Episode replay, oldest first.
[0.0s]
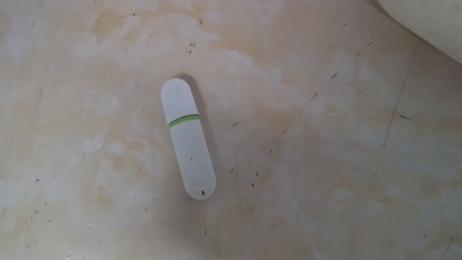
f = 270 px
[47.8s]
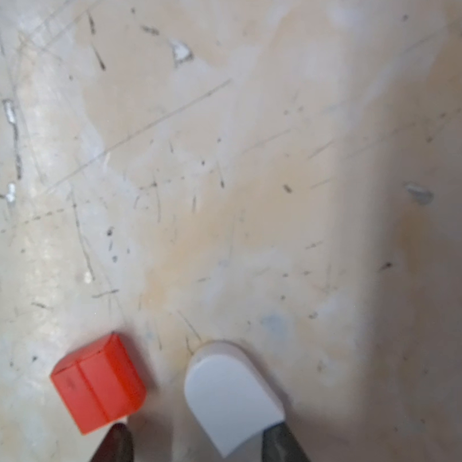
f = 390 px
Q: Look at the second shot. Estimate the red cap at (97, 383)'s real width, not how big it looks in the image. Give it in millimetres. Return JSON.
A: {"answer_mm": 18}
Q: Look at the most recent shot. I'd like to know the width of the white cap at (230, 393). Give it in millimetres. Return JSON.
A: {"answer_mm": 19}
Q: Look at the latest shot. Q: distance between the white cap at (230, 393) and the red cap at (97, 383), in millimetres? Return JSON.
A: {"answer_mm": 31}
